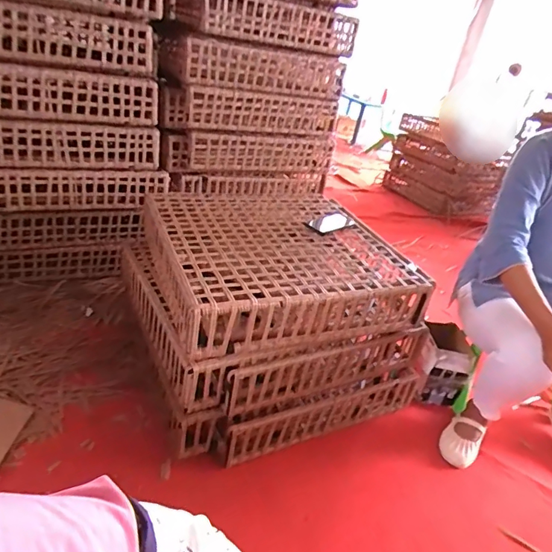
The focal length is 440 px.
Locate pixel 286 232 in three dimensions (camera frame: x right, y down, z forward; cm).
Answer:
(3.0, -12.3, 126.8)

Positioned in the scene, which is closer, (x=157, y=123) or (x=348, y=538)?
(x=348, y=538)

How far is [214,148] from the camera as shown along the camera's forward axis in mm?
1646

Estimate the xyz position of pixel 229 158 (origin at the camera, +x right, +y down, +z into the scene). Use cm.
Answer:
(-17.9, -45.2, 170.0)

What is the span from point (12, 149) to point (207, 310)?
918mm

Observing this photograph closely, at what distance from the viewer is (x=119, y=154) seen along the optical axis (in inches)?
59.72

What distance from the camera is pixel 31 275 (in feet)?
5.290

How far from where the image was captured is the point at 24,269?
1.591m

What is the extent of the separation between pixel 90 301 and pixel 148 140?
2.003 feet

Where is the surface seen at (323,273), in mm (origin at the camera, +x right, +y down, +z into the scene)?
(113, -6, 1046)

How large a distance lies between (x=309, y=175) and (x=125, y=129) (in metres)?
0.786

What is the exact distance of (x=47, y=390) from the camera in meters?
1.235

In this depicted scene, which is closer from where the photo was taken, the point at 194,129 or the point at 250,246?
the point at 250,246

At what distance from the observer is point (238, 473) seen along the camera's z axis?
1081mm

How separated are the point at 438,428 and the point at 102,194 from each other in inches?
52.77

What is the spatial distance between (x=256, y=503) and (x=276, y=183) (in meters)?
1.249

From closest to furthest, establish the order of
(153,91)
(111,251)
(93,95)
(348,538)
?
(348,538), (93,95), (153,91), (111,251)

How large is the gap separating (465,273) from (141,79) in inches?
46.64

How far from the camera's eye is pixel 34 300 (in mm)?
1520

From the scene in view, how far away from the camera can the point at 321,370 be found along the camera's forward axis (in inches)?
44.87

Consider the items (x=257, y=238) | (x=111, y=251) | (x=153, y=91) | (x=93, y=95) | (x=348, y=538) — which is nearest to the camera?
(x=348, y=538)

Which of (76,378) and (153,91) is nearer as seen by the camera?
(76,378)

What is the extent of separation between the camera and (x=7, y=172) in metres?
1.355
